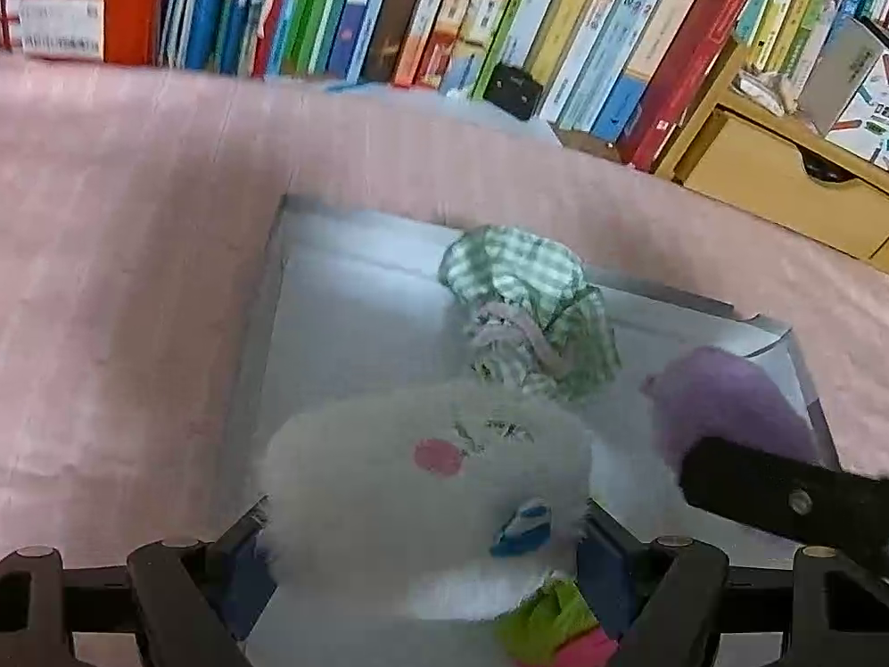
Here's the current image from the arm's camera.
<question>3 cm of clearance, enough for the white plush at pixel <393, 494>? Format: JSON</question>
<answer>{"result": false}</answer>
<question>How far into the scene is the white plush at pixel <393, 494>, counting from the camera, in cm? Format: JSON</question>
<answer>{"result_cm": 12}</answer>
